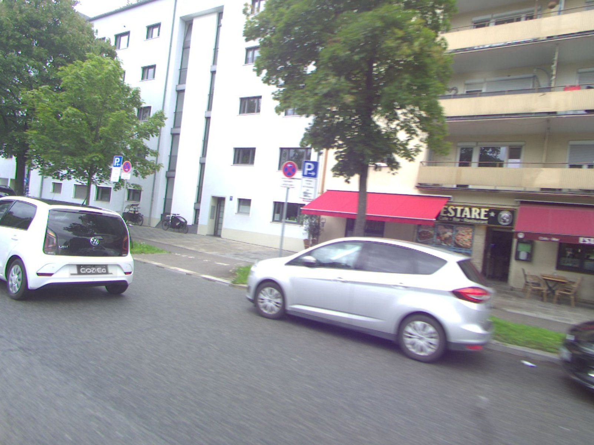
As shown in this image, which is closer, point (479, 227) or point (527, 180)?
point (527, 180)

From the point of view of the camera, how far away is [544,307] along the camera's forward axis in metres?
9.99

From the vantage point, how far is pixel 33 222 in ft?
18.8

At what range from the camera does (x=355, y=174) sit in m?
8.40

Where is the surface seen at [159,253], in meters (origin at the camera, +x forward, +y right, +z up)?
(14.04, -5.11, -1.12)

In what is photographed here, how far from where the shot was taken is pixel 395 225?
53.2 ft

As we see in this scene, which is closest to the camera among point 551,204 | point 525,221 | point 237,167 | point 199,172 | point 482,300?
point 482,300

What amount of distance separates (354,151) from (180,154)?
19.2 m

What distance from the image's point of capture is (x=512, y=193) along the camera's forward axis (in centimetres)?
1339

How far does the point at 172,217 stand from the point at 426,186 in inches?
612

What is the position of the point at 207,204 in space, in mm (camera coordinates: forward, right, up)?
(22995, -5455, 1021)

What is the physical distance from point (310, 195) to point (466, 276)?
16.8 feet

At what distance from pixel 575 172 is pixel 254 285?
40.2 feet

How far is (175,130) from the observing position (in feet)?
84.2

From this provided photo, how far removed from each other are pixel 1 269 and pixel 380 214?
11.5 m

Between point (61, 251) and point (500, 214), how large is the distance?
14.1m

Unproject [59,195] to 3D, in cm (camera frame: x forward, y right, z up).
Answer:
(3286, -2025, 222)

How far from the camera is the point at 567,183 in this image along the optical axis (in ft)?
40.5

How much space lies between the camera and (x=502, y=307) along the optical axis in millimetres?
9240

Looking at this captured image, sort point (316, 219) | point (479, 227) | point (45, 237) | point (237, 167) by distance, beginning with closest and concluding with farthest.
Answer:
point (45, 237) → point (479, 227) → point (316, 219) → point (237, 167)

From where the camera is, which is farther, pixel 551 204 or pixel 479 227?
pixel 479 227

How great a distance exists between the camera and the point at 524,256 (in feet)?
43.3

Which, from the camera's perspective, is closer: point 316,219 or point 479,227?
point 479,227
